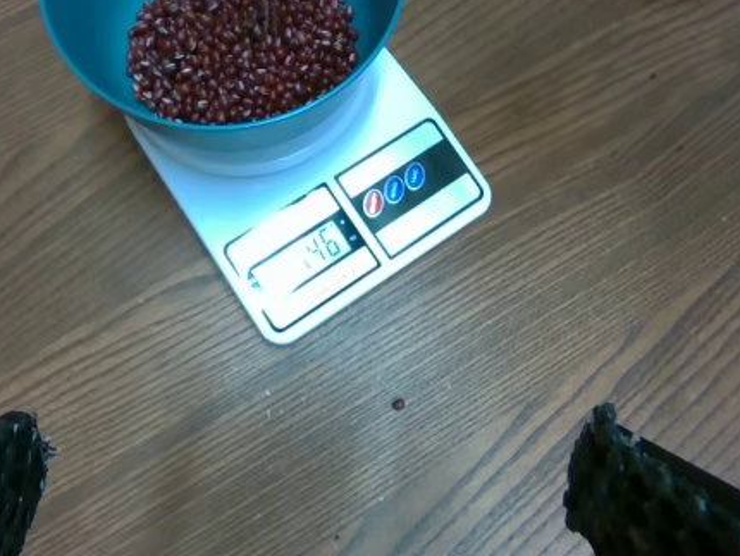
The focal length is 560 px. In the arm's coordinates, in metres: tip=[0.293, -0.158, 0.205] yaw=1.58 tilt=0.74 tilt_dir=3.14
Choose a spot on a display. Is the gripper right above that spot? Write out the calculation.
Display: at (308, 255)
Spot straight below the gripper: (309, 424)
Offset right in the picture ≈ -0.001 m
Offset up in the picture ≈ 0.088 m
Picture right, in the arm's axes = (cos(yaw), sin(yaw)) = (cos(1.58), sin(1.58)) = (-0.009, 1.000)
Picture up, in the arm's axes = (-sin(yaw), cos(yaw)) = (-1.000, -0.009)
Move = offset right × picture right + offset up × picture up = -0.001 × (-0.009, 1.000) + 0.088 × (-1.000, -0.009) = (-0.088, -0.002) m
Target = tip + move = (0.293, -0.158) + (-0.088, -0.002) = (0.205, -0.160) m
Distance to move = √((-0.088)² + (-0.002)²) = 0.088 m
Lined up (within 0.02 m)? 0.088 ≥ 0.02, so no
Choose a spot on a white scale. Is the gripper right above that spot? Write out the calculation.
White scale: at (317, 217)
Spot straight below the gripper: (309, 424)
Offset right in the picture ≈ 0.003 m
Offset up in the picture ≈ 0.108 m
Picture right, in the arm's axes = (cos(yaw), sin(yaw)) = (cos(1.58), sin(1.58)) = (-0.009, 1.000)
Picture up, in the arm's axes = (-sin(yaw), cos(yaw)) = (-1.000, -0.009)
Move = offset right × picture right + offset up × picture up = 0.003 × (-0.009, 1.000) + 0.108 × (-1.000, -0.009) = (-0.108, 0.002) m
Target = tip + move = (0.293, -0.158) + (-0.108, 0.002) = (0.185, -0.156) m
Distance to move = √((-0.108)² + 0.002²) = 0.108 m
Lined up (within 0.02 m)? 0.108 ≥ 0.02, so no
